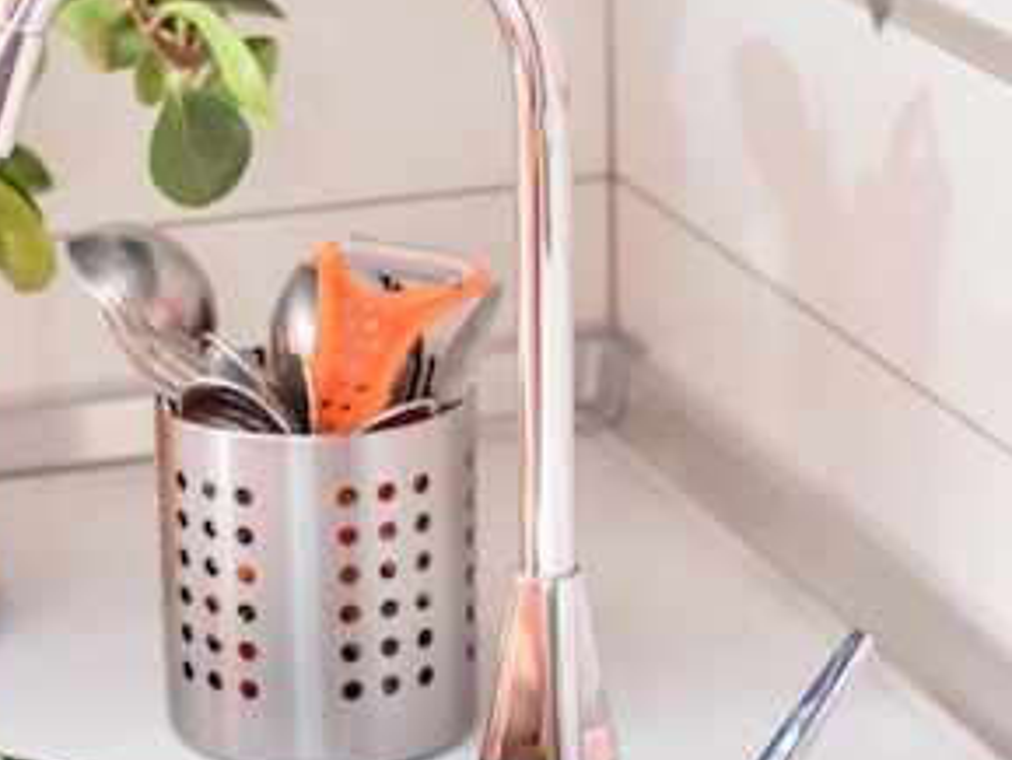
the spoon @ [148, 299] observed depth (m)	2.1
